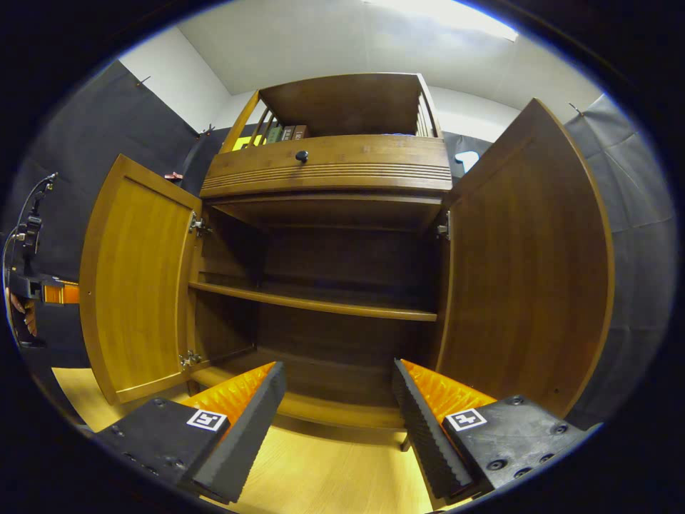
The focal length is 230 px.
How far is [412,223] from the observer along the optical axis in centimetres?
57.6

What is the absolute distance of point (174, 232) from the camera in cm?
40.3

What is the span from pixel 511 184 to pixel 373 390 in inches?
24.46

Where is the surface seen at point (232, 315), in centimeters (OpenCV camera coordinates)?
(-33.9, 20.3, 63.0)

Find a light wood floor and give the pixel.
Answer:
(322,471)

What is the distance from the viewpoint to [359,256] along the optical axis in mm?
735

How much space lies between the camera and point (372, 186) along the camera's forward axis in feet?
1.29

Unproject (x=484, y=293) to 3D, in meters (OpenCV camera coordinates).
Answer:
(0.158, 0.045, 0.216)

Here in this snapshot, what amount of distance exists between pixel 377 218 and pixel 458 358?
1.378 ft

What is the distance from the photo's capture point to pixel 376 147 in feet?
1.35

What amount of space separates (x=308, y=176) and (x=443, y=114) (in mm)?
1468

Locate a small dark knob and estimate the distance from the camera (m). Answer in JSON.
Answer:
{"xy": [302, 155], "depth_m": 0.416}

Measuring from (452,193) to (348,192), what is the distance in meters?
0.19

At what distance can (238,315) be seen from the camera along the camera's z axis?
2.168 ft

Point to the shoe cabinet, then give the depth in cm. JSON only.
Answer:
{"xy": [326, 235], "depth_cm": 77.1}

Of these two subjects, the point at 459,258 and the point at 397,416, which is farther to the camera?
the point at 397,416

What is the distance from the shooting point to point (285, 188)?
43.1 centimetres

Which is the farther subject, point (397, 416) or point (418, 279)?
point (418, 279)

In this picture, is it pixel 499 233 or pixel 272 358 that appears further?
pixel 272 358

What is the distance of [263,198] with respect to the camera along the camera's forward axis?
46.0 cm
